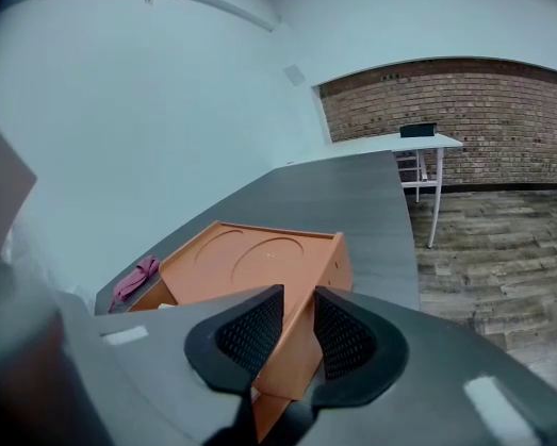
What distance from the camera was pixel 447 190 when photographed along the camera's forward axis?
44.34 inches

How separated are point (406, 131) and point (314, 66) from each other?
1.087m

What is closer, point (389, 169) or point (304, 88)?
point (389, 169)

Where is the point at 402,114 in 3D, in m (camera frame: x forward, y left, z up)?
(1.041, -1.130, 1.015)

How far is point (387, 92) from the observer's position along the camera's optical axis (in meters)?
1.002

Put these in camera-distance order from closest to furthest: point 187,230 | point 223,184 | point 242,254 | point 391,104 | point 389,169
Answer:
point 242,254 < point 389,169 < point 187,230 < point 223,184 < point 391,104

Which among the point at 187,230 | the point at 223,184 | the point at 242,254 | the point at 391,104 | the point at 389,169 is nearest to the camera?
the point at 242,254

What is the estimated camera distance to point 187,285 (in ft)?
0.572

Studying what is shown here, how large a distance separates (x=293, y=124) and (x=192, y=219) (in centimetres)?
117.0

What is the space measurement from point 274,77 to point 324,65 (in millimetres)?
530

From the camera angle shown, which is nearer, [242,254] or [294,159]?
[242,254]

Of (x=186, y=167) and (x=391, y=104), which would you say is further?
(x=391, y=104)

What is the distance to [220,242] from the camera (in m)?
0.236

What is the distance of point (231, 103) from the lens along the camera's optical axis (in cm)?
79.6

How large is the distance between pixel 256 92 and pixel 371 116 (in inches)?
43.97

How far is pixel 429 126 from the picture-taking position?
647 millimetres

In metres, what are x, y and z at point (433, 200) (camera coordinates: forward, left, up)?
(1.163, -1.542, 0.198)

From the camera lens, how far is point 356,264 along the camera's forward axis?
203 mm

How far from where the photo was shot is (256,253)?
18.2 centimetres

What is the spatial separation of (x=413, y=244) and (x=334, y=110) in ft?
5.692

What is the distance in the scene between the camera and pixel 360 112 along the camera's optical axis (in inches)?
49.23

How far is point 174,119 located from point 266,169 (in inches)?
24.45

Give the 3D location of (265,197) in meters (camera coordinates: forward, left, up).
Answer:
(0.599, 0.049, 0.095)
